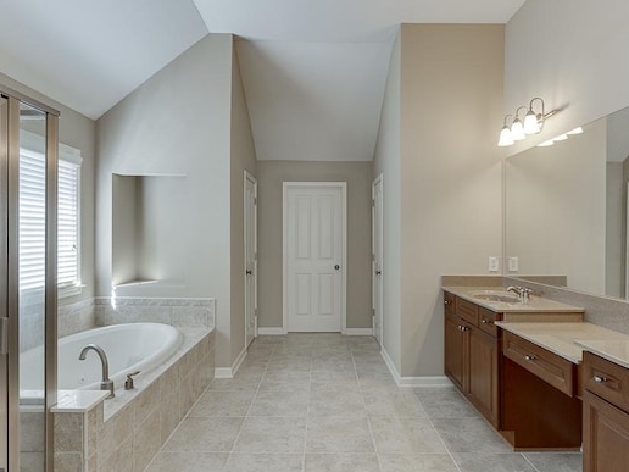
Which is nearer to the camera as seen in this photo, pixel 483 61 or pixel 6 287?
pixel 6 287

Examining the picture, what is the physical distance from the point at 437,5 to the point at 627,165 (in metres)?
2.01

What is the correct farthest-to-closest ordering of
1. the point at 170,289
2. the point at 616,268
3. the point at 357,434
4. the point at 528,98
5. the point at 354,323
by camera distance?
the point at 354,323 > the point at 170,289 > the point at 528,98 > the point at 357,434 > the point at 616,268

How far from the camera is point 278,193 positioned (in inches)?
210

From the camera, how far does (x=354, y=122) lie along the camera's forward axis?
478 cm

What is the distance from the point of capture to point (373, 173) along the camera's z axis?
5.23 meters

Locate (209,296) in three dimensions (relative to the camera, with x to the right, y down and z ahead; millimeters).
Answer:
(-986, 570, 3754)

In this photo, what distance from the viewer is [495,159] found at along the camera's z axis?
357cm

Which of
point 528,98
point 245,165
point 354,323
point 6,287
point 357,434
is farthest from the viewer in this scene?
point 354,323

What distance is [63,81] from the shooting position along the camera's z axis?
3144 millimetres

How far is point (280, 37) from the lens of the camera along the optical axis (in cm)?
381

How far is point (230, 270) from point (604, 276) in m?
2.86

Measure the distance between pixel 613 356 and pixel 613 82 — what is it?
1687 millimetres

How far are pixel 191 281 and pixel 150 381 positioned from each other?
53.9 inches

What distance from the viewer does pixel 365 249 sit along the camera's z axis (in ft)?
17.6

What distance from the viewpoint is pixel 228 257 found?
12.2 feet

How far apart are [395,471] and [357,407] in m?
0.84

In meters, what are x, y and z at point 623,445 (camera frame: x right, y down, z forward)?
(1.09, 0.74, 1.41)

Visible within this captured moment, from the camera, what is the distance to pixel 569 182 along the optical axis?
269 centimetres

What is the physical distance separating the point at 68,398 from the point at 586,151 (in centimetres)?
321

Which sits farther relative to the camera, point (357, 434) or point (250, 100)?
point (250, 100)

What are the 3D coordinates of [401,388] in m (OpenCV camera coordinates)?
(0.76, 1.33, 3.51)

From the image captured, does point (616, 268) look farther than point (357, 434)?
No
